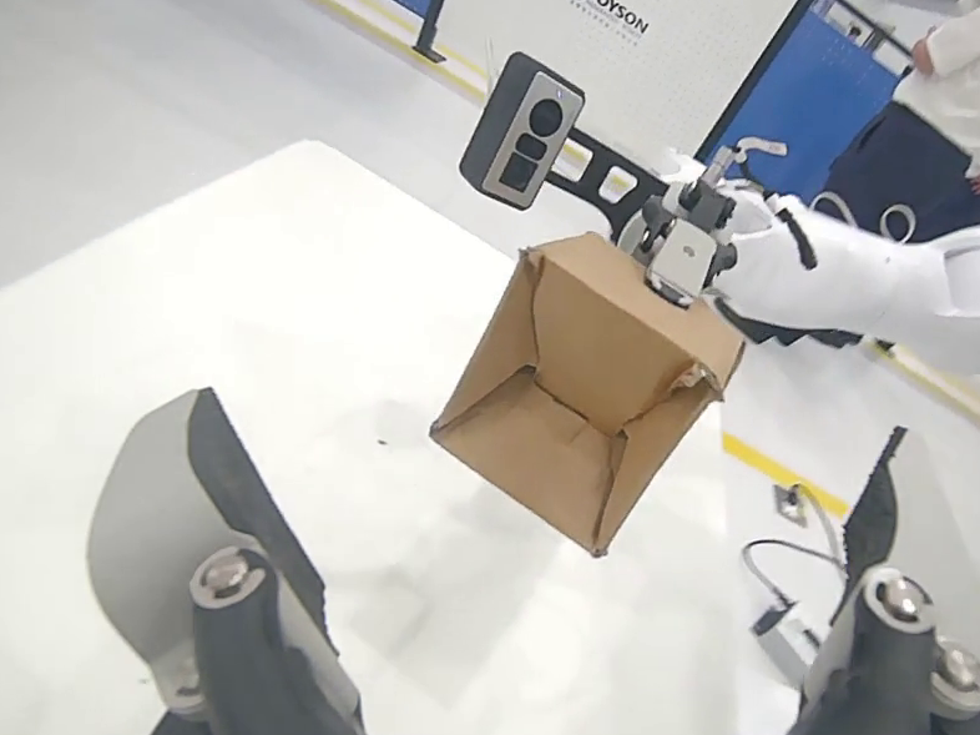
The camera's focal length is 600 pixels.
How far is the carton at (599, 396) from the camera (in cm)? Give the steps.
Actual size ≈ 7.4 cm
Edges: (491, 319), (675, 450)
Size in the image = sqrt((675 - 491)^2 + (450 - 319)^2) = 226 px
Depth = focal length * actual size / size in the image = 600 * 7.4 / 226 = 19.6 cm
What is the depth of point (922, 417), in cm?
298.4
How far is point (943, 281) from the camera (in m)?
0.448
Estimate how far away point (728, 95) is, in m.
2.725
